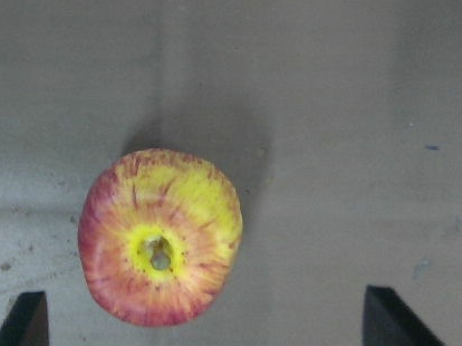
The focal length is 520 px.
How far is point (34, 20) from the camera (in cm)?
24.1
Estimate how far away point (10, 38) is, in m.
0.241
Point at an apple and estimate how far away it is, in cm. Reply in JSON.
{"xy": [160, 220], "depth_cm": 19.1}
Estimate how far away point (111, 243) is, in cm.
19.1
